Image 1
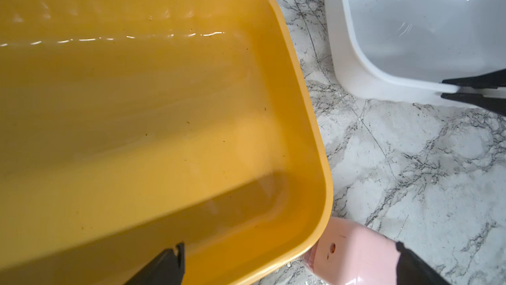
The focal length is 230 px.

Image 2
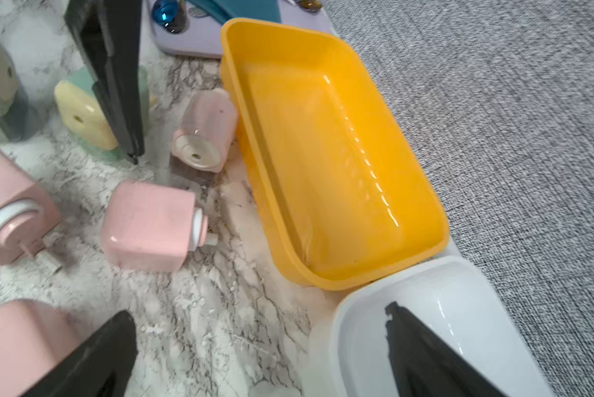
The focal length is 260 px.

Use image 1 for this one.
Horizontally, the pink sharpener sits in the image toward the right.
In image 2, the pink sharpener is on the left.
